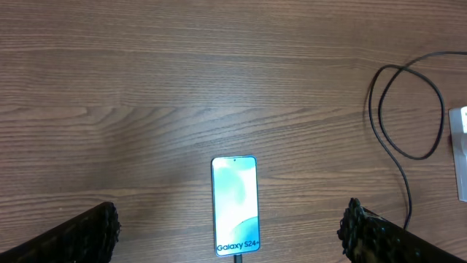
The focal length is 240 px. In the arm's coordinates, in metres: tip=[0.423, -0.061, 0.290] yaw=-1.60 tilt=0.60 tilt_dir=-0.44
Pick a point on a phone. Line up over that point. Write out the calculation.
Phone: at (234, 169)
Going straight down, the gripper lands at: (185, 168)
Offset right in the image ≈ 0.079 m
Offset up in the image ≈ -0.002 m
Image right, in the arm's axes = (cos(yaw), sin(yaw)) = (cos(-1.60), sin(-1.60)) = (-0.029, -1.000)
Image up, in the arm's axes = (-sin(yaw), cos(yaw)) = (1.000, -0.029)
Move = offset right × image right + offset up × image up = 0.079 × (-0.029, -1.000) + (-0.002) × (1.000, -0.029) = (-0.004, -0.079) m
New position = tip + move = (0.423, -0.061) + (-0.004, -0.079) = (0.419, -0.140) m
Length of the move = √((-0.004)² + (-0.079)²) = 0.079 m
Lined up already (within 0.02 m)? 0.079 ≥ 0.02, so no
